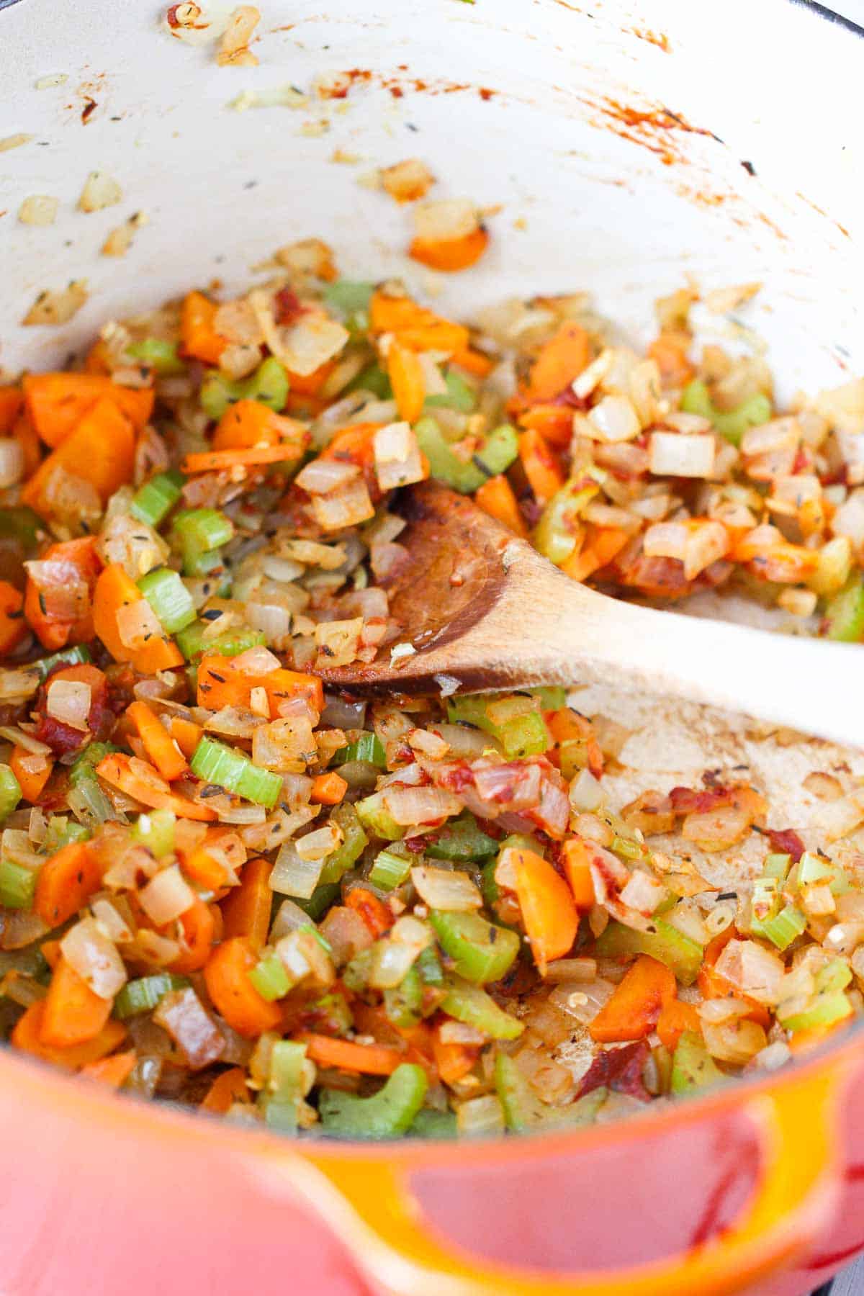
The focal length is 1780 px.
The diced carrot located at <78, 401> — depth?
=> Roughly 34.7 cm
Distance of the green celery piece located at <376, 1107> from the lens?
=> Roughly 27.9 cm
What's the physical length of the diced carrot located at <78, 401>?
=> Roughly 2.4 cm
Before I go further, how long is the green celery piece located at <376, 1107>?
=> Roughly 1.8 cm
